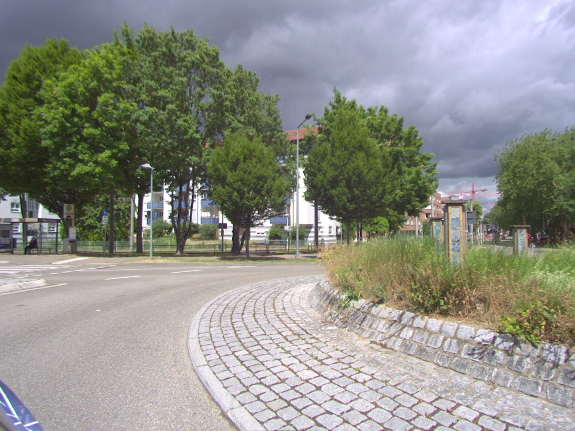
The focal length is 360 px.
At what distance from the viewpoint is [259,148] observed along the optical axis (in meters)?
19.2

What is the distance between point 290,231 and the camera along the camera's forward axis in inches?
1647

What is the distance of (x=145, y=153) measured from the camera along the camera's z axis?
71.5 feet

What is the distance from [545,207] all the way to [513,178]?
10.5 m

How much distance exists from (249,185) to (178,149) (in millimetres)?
7789

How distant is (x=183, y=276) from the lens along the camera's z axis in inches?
534

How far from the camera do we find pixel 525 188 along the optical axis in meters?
58.8

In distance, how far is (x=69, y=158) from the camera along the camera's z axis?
20777mm

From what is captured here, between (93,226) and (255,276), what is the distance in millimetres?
30688

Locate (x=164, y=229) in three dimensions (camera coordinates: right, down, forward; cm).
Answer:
(-1941, 214, 5673)

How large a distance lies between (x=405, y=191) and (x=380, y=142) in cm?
459

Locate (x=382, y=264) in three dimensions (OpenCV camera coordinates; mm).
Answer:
(1353, 679, 5103)

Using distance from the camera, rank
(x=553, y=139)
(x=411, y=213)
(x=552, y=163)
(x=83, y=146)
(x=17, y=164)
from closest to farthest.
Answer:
(x=83, y=146), (x=17, y=164), (x=411, y=213), (x=552, y=163), (x=553, y=139)

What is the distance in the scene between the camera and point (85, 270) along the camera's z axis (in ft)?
53.9

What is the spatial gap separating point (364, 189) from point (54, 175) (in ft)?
59.9

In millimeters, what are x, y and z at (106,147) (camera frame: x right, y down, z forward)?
(-12350, -4514, 24422)

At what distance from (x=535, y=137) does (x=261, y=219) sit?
6192 centimetres

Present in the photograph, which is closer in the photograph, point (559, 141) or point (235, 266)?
point (235, 266)

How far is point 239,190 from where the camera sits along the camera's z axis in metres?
18.5

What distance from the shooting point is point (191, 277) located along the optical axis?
12901 mm

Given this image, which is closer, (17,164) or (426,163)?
(17,164)

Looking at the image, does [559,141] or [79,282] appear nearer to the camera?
[79,282]

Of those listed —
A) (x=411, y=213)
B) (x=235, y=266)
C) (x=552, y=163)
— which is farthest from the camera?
(x=552, y=163)
